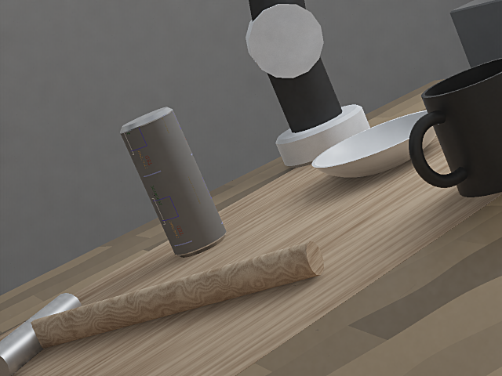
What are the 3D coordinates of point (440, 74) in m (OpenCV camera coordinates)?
(0.774, -0.467, 4.263)

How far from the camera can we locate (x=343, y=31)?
13.946 feet

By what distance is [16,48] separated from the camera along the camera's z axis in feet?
14.27

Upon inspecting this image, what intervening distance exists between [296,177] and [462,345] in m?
0.60

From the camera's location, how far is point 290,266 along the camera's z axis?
732 mm

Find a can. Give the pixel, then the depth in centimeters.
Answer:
(173, 182), 94.5 centimeters

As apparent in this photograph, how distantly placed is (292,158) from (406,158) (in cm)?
22.8

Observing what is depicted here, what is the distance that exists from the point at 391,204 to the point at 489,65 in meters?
0.14

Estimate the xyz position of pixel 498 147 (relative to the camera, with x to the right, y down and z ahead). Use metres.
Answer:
(0.176, -0.029, 0.742)

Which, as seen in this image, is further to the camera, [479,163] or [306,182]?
[306,182]

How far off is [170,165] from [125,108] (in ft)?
11.41

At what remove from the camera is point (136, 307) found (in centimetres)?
79.6

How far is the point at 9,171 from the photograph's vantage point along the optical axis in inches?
175.87

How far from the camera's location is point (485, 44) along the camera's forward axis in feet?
8.28

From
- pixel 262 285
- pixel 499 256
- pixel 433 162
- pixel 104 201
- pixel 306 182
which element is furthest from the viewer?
pixel 104 201

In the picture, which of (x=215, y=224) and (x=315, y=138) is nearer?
(x=215, y=224)

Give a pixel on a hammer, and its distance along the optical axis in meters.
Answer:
(155, 301), 0.788 meters

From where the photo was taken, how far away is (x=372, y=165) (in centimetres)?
94.4

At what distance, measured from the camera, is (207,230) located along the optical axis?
3.140 ft
